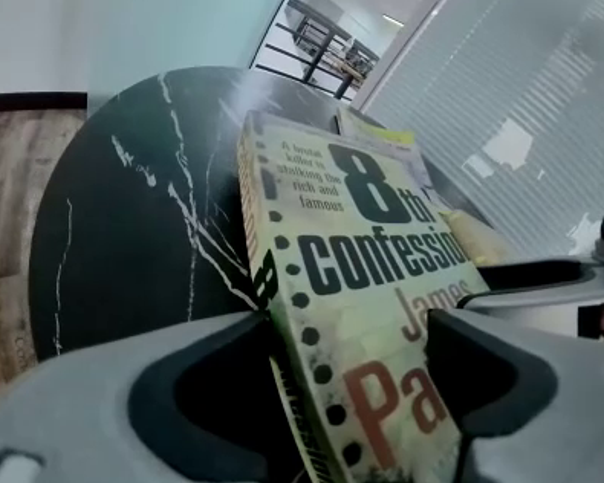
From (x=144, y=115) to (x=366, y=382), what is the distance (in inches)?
10.13

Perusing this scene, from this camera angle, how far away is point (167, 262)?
12.8 centimetres

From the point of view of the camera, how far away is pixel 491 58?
0.399m

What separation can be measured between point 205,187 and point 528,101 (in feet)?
2.601

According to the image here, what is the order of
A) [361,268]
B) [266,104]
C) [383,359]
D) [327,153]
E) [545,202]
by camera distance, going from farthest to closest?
[545,202] > [266,104] > [327,153] > [361,268] > [383,359]

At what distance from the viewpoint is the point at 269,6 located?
948mm

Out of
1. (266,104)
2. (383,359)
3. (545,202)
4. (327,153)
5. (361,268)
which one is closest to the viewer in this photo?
(383,359)

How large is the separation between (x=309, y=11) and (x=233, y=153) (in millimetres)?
1968

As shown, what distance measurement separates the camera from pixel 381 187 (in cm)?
17.2

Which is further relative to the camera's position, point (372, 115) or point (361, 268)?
point (372, 115)

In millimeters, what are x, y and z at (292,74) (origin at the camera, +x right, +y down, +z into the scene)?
(-143, -1497, 1778)

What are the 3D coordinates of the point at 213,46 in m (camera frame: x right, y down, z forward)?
(-0.564, -1.068, 1.034)

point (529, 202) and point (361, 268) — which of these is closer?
point (361, 268)

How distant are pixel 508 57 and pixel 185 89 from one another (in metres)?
0.813

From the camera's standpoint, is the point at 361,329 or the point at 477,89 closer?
the point at 361,329

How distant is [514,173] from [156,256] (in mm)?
780

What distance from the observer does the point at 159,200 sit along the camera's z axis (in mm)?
146

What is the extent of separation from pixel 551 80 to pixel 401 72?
1.605 ft

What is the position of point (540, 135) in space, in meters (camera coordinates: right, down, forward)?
(0.642, -0.273, 0.377)

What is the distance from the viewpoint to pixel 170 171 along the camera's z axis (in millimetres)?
162

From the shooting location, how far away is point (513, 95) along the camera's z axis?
1.300ft

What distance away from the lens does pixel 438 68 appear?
1.718 feet

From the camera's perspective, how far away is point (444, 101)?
1.799ft
